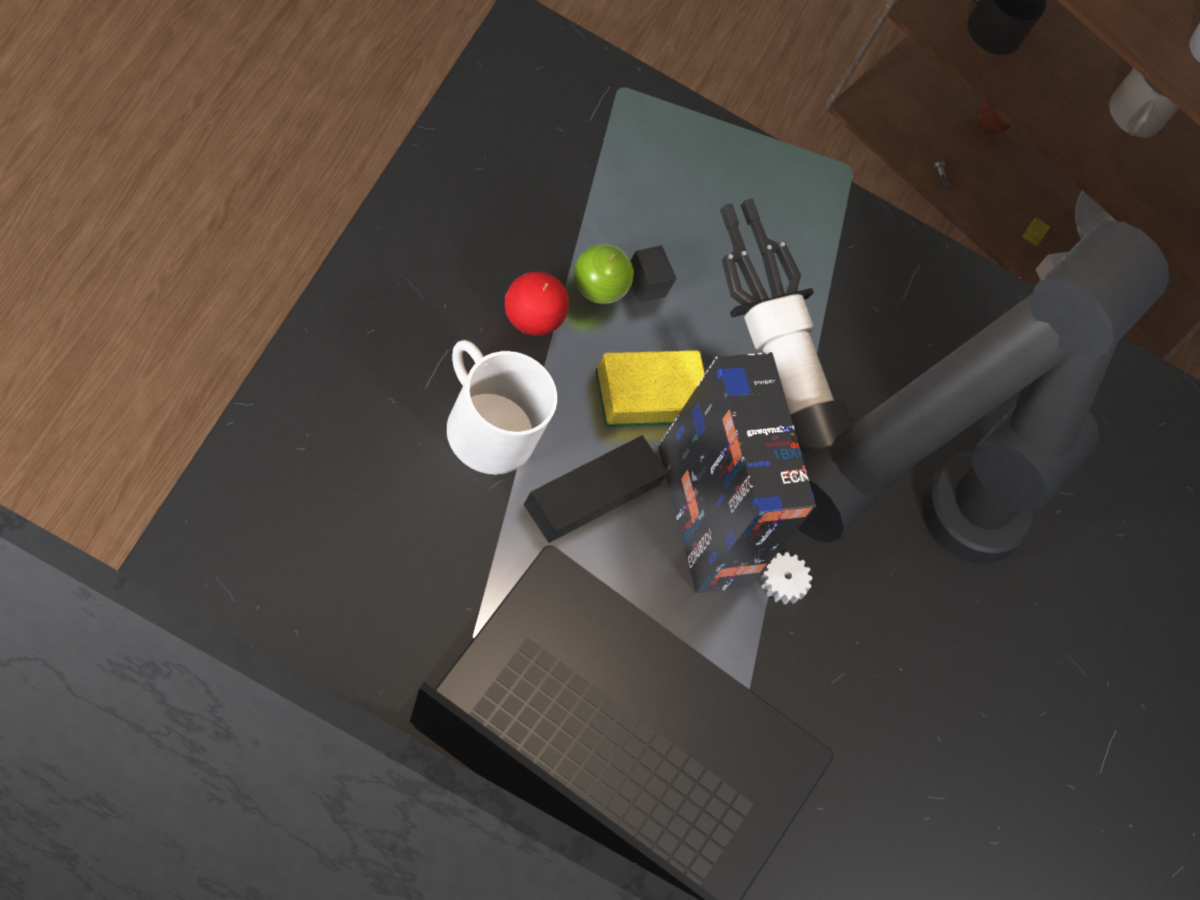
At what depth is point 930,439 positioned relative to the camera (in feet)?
7.594

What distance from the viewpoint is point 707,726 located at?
2.340m

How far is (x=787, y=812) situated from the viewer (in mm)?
2324

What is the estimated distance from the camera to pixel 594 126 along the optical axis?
2622 mm

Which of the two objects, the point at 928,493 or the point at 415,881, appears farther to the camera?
the point at 928,493

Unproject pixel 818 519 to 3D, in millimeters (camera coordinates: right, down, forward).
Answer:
(211, 67, 2393)

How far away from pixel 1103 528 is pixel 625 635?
55.0cm

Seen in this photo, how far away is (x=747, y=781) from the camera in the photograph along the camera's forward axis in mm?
2327

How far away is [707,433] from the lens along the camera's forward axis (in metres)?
2.343

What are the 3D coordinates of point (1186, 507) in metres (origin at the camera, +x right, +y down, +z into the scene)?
(0.618, 0.061, 2.609)

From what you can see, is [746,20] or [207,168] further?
[746,20]

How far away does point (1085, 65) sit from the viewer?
3724 millimetres

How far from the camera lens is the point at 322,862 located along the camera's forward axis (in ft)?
6.026

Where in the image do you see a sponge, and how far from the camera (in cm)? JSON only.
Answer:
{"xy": [646, 386], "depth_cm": 245.7}

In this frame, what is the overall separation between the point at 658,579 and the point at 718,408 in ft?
0.651

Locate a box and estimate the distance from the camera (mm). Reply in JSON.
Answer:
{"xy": [735, 472], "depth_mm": 2287}

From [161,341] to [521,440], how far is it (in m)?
1.204

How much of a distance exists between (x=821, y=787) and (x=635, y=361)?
45.9cm

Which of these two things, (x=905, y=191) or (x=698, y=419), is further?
(x=905, y=191)
